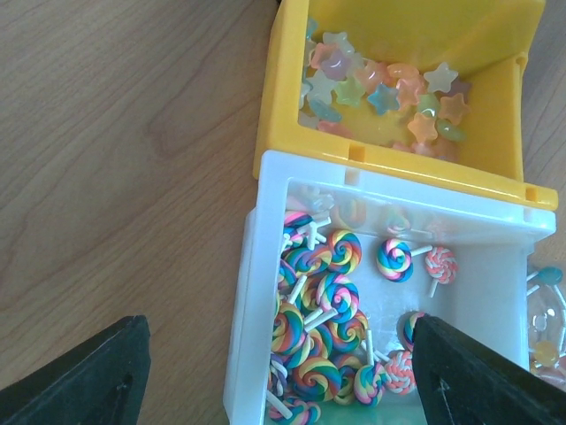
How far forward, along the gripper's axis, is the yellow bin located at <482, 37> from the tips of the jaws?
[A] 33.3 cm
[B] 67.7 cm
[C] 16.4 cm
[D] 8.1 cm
C

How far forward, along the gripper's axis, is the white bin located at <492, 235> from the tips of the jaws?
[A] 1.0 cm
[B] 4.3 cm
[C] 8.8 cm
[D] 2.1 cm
C

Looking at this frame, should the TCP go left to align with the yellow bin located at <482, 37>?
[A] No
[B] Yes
A

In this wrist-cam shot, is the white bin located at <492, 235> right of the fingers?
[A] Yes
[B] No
A

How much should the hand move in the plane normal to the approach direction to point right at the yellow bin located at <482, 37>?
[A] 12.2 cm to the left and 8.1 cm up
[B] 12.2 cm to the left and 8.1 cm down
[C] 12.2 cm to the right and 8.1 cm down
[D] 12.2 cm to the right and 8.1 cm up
D

